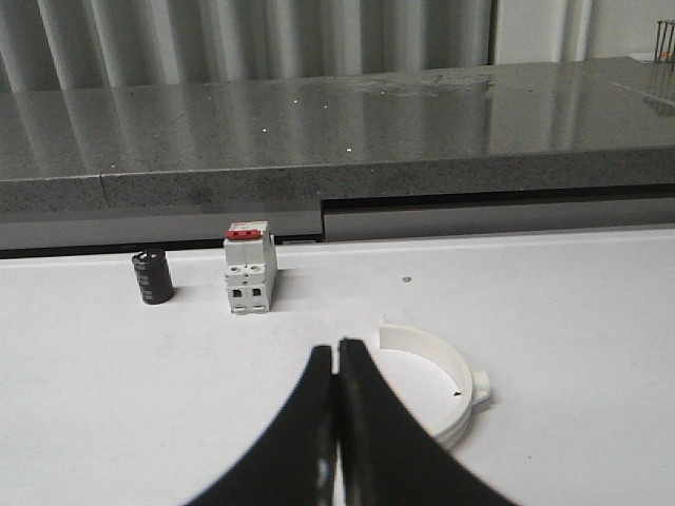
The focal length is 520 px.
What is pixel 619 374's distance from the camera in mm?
374

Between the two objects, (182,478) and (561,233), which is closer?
(182,478)

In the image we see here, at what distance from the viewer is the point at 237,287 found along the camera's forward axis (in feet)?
1.514

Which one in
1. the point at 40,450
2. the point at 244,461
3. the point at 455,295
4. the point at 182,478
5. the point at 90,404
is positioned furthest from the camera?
the point at 455,295

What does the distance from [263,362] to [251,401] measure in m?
0.043

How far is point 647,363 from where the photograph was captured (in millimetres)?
384

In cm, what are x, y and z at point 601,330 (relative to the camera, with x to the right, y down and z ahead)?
(21.6, 7.2, 42.2)

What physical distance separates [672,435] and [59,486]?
37.7 cm

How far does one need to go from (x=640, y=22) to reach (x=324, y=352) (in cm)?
120.9

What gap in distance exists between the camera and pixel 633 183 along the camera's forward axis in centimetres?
54.0

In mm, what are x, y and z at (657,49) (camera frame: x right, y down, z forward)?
(630, -373, 1019)

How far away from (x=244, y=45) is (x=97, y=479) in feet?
3.019

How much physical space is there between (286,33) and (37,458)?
2.950 ft

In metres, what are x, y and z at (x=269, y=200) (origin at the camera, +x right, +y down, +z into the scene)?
(-0.070, -0.043, 0.561)

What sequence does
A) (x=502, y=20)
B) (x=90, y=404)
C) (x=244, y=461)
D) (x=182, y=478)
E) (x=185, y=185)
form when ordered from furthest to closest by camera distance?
(x=502, y=20)
(x=185, y=185)
(x=90, y=404)
(x=182, y=478)
(x=244, y=461)

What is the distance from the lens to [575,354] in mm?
397

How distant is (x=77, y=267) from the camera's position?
58.1 cm

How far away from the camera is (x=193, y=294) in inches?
20.15

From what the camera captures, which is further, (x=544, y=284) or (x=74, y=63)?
(x=74, y=63)

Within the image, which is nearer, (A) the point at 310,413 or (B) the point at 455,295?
(A) the point at 310,413

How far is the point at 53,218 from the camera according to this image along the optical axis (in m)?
0.583

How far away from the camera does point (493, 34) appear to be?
1.056 metres

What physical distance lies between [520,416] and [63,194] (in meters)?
0.490
